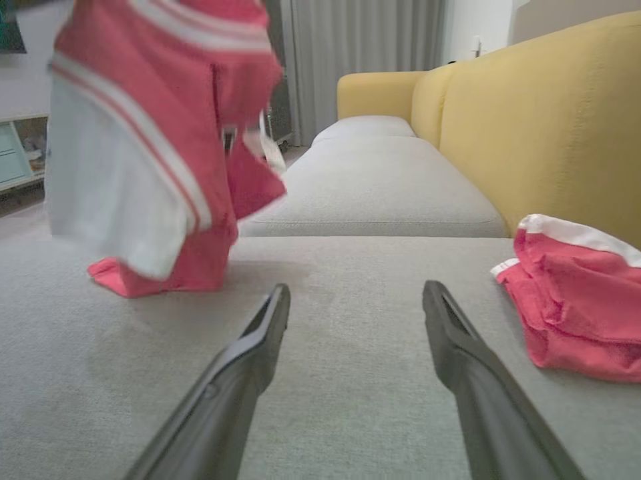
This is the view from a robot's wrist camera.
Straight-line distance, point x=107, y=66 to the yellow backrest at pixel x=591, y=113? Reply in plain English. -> About 606 mm apart.
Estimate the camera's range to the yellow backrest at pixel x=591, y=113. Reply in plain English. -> Somewhere near 470 mm.
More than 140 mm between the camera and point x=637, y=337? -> yes
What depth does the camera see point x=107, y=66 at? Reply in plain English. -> Its depth is about 233 mm.
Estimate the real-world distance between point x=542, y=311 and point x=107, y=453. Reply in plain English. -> Around 309 mm.
